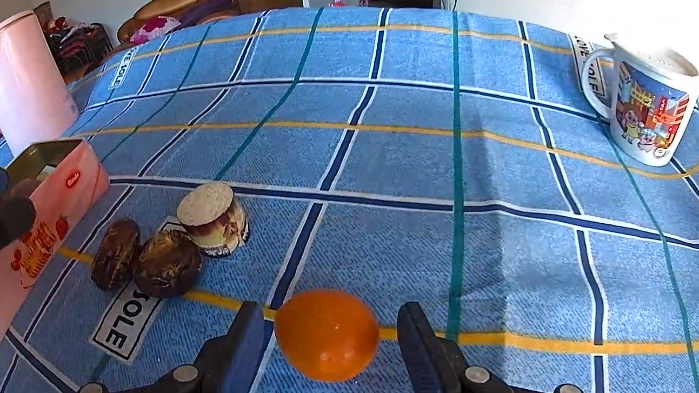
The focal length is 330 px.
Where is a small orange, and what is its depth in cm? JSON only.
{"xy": [325, 330], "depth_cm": 10.5}
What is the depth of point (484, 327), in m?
0.123
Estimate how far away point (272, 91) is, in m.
0.308
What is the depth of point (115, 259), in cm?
15.0
